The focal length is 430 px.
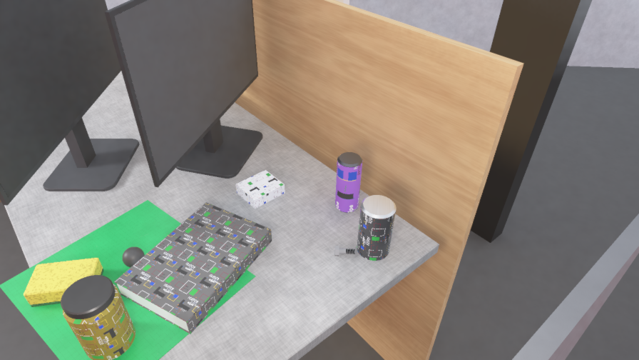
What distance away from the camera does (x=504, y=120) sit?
77.1cm

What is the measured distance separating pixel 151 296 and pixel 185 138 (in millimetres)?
359

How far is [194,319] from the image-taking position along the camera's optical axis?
27.93 inches

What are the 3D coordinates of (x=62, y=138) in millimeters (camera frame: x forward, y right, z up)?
(938, -566, 90)

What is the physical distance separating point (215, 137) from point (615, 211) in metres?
1.97

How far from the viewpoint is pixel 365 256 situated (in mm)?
841

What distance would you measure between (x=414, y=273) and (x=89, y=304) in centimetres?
78.4

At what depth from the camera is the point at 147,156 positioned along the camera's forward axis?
825 millimetres

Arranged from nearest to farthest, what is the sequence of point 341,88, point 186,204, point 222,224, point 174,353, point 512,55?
point 174,353 < point 222,224 < point 186,204 < point 341,88 < point 512,55

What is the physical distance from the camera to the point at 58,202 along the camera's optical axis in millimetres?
972

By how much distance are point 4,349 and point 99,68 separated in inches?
42.00

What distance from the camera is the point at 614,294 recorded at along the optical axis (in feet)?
5.49

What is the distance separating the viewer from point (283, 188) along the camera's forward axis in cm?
99.8

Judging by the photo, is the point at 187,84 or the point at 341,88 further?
the point at 341,88

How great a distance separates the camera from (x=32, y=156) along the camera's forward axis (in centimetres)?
83.6

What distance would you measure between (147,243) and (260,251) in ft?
0.77

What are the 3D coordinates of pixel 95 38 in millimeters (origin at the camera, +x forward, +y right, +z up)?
(1081, -569, 359)

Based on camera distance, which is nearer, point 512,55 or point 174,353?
point 174,353

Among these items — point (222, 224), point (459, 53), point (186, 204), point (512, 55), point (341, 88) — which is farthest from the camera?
point (512, 55)

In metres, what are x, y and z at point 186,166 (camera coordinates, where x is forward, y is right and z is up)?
(1.070, -0.334, 0.033)

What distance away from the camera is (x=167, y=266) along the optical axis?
2.565ft

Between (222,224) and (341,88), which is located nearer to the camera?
(222,224)

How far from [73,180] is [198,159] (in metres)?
0.29
